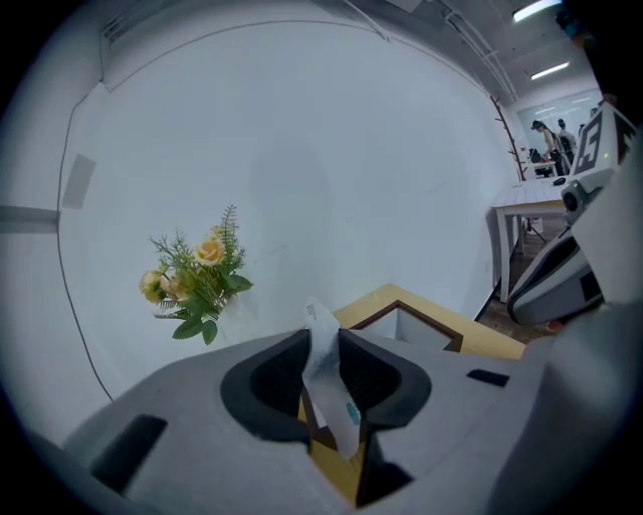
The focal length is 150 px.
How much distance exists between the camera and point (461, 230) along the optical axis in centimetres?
56.7

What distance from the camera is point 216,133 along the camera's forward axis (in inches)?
12.01

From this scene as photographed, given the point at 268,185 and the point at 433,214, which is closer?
the point at 268,185

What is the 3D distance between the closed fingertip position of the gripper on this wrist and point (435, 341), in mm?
165

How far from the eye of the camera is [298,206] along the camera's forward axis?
15.03 inches

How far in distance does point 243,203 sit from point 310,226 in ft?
0.601

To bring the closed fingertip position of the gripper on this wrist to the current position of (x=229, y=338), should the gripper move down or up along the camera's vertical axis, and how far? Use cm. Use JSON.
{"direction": "down", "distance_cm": 8.3}

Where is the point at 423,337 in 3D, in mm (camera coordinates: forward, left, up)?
(185, -151, -121)

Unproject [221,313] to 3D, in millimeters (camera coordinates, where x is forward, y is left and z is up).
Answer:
(207, 159, -90)

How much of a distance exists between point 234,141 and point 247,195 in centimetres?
17.0

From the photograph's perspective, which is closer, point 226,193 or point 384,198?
point 226,193

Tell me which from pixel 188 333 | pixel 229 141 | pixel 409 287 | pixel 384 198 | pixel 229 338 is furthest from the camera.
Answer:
pixel 409 287

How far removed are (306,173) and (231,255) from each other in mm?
292

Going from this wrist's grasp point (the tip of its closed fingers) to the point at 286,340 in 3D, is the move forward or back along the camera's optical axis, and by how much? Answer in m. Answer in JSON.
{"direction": "back", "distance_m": 0.022}

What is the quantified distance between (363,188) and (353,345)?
0.436m

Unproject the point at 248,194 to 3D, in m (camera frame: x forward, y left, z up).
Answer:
(0.347, 0.185, 0.157)

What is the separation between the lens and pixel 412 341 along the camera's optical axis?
0.213m

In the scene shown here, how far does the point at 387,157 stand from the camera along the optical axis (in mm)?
432

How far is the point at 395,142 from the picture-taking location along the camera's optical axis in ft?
1.430

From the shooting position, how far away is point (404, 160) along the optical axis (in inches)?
17.72

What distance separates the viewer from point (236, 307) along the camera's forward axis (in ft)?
0.745

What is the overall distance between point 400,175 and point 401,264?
305 mm

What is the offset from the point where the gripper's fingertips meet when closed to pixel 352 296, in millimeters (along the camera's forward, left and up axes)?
(330, -83, -66)

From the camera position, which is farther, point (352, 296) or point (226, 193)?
point (352, 296)

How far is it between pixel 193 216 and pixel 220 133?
24.8cm

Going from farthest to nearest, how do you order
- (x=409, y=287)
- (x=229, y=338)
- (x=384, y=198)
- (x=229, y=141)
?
(x=409, y=287) → (x=384, y=198) → (x=229, y=141) → (x=229, y=338)

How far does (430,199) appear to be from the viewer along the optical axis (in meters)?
0.494
